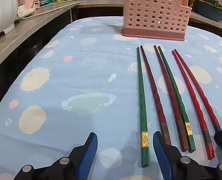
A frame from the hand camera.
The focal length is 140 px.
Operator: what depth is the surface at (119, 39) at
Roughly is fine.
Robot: 32 cm from the camera.
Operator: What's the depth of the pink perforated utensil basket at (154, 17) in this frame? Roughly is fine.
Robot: The depth is 30 cm.
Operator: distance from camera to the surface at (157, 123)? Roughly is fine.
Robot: About 16 cm.
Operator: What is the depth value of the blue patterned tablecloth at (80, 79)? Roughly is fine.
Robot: It's roughly 22 cm from the lens.
